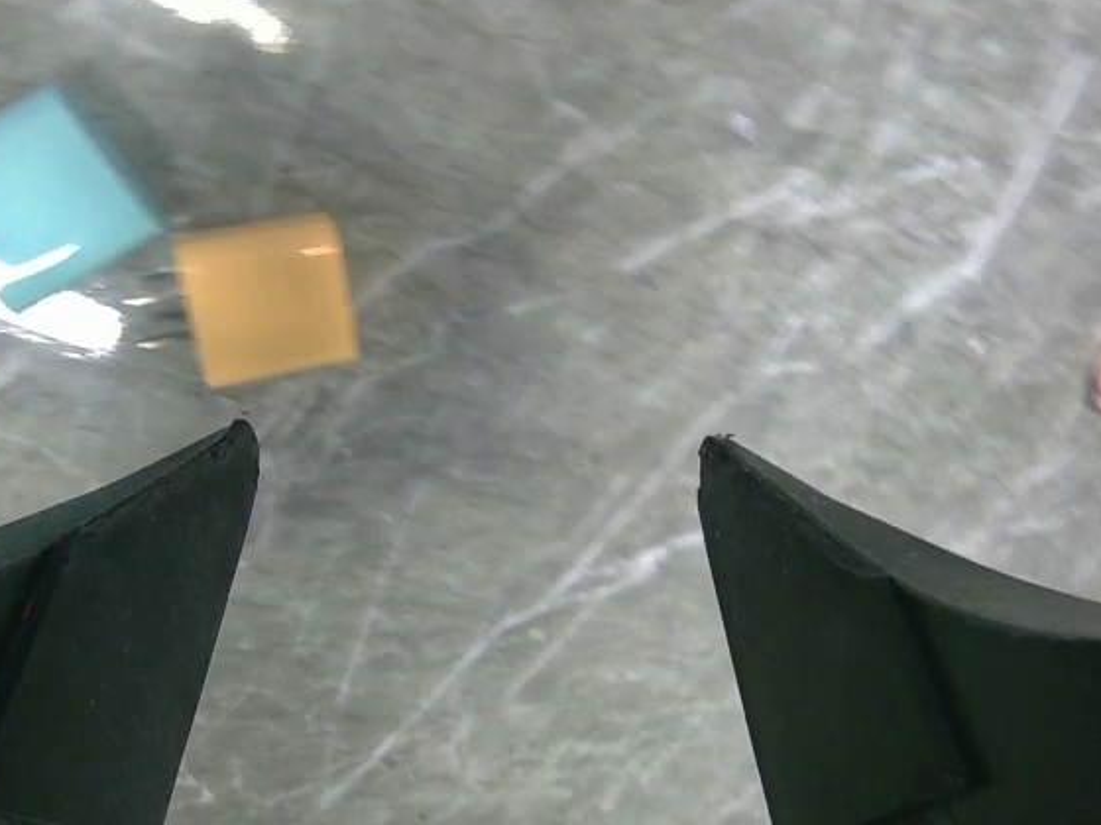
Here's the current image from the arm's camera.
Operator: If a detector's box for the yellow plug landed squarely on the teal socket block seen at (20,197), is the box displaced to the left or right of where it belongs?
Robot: Left
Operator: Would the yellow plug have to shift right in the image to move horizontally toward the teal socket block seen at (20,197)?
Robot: No
